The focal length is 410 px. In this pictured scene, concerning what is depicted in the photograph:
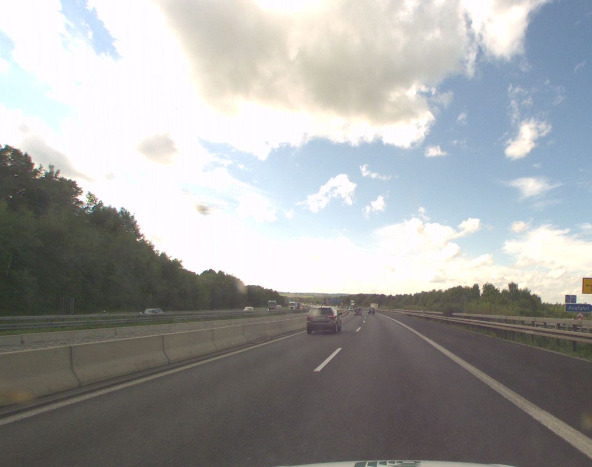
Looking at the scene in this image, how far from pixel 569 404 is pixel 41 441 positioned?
708cm

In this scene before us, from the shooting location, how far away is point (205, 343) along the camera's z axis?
598 inches

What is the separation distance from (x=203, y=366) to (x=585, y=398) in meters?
9.37

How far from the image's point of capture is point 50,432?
568 centimetres

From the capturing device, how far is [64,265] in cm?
5749

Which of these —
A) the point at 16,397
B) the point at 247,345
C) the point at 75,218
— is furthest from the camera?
the point at 75,218

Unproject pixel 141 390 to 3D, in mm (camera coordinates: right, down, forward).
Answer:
(-2897, 3028, 8307)

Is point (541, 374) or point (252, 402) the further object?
point (541, 374)

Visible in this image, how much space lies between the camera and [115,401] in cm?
747

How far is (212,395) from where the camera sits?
743 centimetres

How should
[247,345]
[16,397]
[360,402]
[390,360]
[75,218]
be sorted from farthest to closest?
[75,218] → [247,345] → [390,360] → [16,397] → [360,402]

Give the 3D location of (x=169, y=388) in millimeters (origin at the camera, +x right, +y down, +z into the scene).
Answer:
(-2414, 3048, 8388)

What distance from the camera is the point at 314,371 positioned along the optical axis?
9.94 m

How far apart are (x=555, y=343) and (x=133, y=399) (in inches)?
577

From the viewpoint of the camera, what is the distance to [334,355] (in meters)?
13.2

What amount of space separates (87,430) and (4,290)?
5285 centimetres

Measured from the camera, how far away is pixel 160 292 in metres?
83.0

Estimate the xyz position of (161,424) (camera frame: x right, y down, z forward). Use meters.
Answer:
(-1.79, 2.59, 5.74)

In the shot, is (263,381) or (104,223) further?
(104,223)

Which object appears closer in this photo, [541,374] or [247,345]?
[541,374]

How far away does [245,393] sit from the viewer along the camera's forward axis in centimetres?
747

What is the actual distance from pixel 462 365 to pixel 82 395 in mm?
8402

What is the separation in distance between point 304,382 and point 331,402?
2006 millimetres
